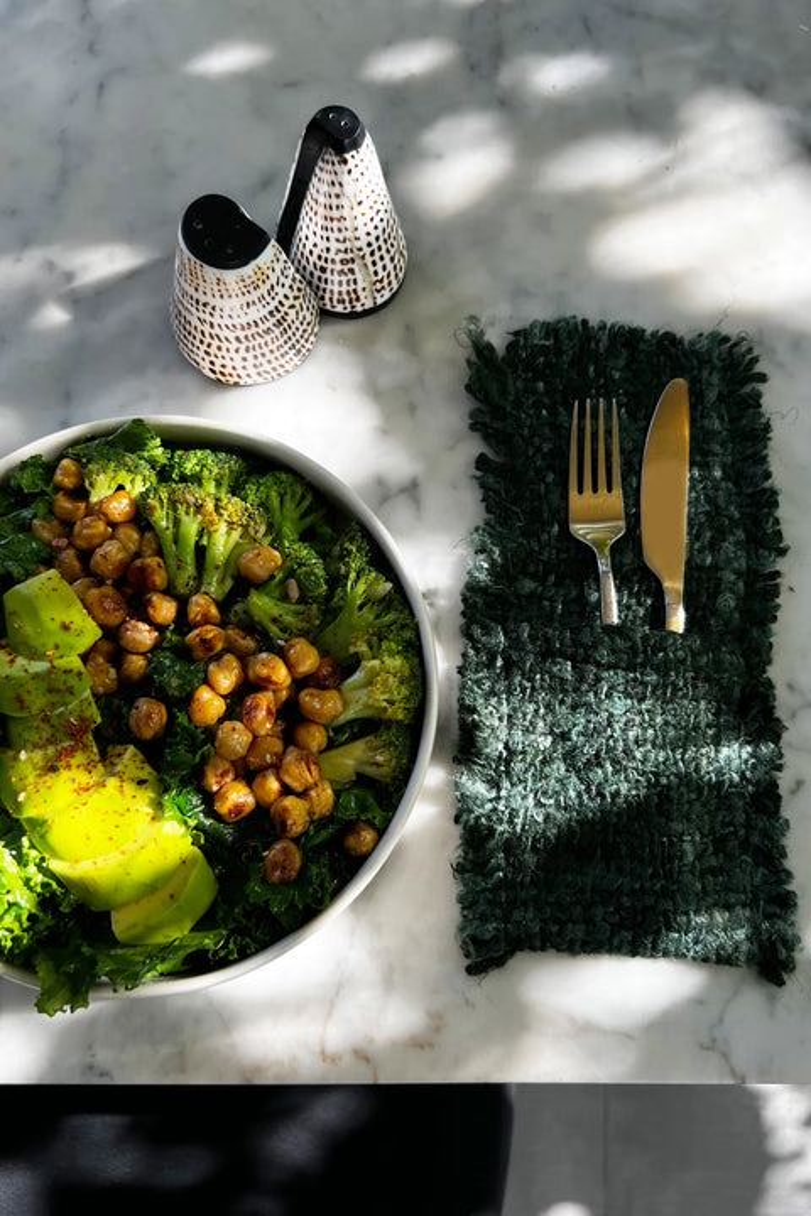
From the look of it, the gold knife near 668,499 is 0.734 m from the camera.
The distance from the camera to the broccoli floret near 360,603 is 0.702 m.
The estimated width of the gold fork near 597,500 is 0.023 m.
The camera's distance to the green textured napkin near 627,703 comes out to 0.729 m.
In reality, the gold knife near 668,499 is 0.020 m wide.
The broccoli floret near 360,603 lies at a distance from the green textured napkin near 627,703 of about 0.130 m.
